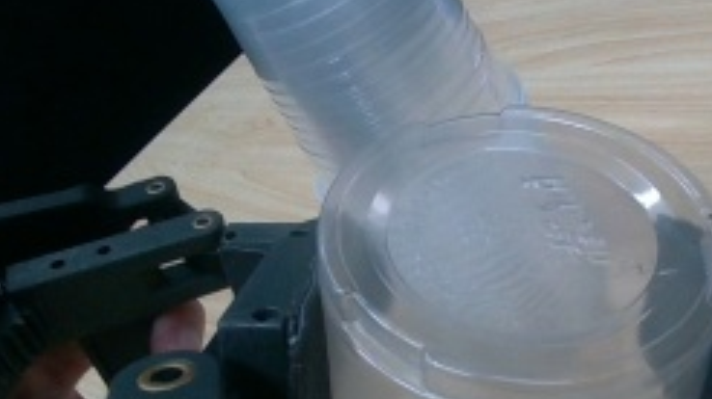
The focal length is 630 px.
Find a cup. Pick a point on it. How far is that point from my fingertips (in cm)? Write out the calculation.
Where the fingertips would meet: pixel (485, 273), depth ≈ 11.2 cm
Cup: pixel (525, 287), depth ≈ 8.3 cm
Ahead = object depth - fingertip depth = 8.3 - 11.2 = -2.9 cm
Right of the fingertips ≈ 0.3 cm
Down from the fingertips ≈ 0.0 cm
Straight-line distance = sqrt(ahead^2 + right^2 + down^2) = sqrt((-2.9)^2 + 0.3^2 + 0.0^2) = 2.9 cm
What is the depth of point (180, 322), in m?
0.160
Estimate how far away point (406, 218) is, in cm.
9.2
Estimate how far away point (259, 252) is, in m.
0.146
